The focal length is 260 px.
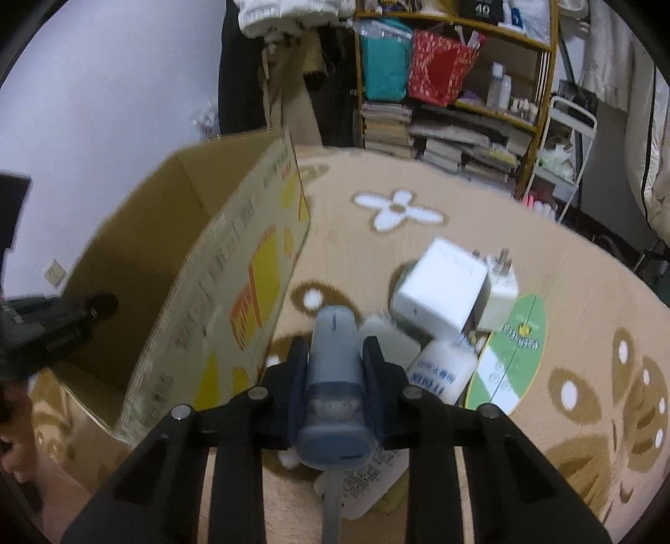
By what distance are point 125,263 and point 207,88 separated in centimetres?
104.9

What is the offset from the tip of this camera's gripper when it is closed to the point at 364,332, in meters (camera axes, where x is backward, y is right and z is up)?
(-0.060, 0.020, -0.005)

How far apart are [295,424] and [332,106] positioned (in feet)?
3.722

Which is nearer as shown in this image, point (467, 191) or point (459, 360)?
point (459, 360)

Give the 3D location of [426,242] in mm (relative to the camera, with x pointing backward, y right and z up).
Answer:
(-255, 94, 37)

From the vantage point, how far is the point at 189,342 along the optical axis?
0.111 meters

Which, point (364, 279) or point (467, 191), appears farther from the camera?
point (467, 191)

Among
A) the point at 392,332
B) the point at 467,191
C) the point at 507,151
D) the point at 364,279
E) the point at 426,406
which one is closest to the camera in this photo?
the point at 426,406

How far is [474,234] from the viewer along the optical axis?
261mm

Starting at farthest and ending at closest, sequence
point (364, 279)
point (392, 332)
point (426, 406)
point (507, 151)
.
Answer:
point (507, 151), point (364, 279), point (392, 332), point (426, 406)

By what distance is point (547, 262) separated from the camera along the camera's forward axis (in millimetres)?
231

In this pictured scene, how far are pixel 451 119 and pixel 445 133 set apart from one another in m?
0.072

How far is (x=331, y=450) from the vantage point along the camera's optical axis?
75 mm

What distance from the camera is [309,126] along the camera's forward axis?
0.896 m

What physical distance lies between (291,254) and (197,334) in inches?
5.22

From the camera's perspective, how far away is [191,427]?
6.0cm

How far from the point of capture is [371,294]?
0.728 ft

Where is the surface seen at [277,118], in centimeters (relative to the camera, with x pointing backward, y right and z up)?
(-87.0, -22.8, 63.3)

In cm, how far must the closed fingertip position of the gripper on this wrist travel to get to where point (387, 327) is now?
7.2

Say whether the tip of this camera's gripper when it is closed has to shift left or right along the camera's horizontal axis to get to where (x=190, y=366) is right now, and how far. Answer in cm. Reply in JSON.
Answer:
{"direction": "left", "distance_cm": 7.5}

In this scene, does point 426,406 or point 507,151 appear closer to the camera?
point 426,406

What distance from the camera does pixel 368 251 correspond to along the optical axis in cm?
25.3

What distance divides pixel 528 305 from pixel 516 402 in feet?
0.312

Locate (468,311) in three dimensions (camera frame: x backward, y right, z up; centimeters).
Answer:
(-15.5, 8.9, -2.2)

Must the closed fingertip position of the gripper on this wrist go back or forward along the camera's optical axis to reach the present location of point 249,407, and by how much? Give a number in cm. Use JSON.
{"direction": "back", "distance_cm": 6.0}

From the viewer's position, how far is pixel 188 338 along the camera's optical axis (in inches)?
4.33

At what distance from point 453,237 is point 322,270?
0.146 meters
